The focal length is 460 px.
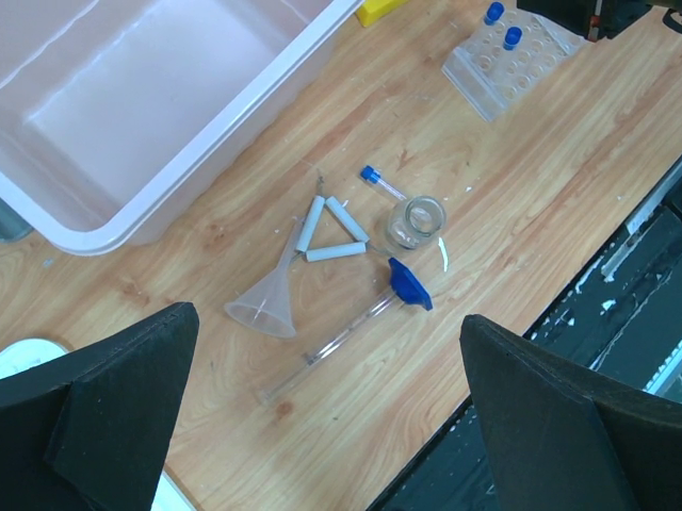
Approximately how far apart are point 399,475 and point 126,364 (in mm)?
378

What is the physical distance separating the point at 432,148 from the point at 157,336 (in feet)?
1.295

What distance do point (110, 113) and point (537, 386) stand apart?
0.442 metres

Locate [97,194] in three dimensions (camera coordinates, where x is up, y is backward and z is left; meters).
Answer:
(0.055, -0.406, 0.219)

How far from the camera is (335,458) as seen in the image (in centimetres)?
40.9

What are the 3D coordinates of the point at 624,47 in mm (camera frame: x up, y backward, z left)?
(229, -510, -312)

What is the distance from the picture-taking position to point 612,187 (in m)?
0.485

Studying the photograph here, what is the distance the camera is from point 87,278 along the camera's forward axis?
40.1 centimetres

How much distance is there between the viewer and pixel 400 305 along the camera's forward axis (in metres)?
0.436

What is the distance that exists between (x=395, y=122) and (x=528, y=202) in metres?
0.156

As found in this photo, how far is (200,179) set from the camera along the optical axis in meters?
0.362

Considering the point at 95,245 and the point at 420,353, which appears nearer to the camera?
the point at 95,245

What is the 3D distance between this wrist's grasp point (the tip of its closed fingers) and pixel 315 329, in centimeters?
27.8

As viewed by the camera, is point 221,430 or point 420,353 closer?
point 221,430

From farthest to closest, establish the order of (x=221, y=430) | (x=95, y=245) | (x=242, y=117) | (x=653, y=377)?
(x=653, y=377), (x=221, y=430), (x=242, y=117), (x=95, y=245)

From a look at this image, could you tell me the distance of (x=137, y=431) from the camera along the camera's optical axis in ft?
0.344

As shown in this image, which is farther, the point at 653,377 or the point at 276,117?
the point at 653,377

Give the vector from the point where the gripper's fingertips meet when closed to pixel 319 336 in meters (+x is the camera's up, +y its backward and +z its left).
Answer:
(-0.055, -0.273, 0.016)

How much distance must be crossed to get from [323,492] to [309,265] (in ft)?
0.666

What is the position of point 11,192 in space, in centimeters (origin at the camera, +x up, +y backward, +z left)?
(3.7, -26.4, 19.5)

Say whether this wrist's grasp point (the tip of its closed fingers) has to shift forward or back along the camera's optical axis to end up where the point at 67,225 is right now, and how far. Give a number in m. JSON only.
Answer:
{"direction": "forward", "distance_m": 0.125}

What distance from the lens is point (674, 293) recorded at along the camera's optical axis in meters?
0.473

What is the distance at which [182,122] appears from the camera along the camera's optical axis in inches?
16.83

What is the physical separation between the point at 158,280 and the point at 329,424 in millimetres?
202

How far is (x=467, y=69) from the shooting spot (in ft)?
1.529

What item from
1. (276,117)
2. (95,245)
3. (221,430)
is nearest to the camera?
(95,245)

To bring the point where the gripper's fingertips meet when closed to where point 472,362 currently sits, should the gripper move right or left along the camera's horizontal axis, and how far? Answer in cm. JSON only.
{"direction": "right", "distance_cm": 4.4}
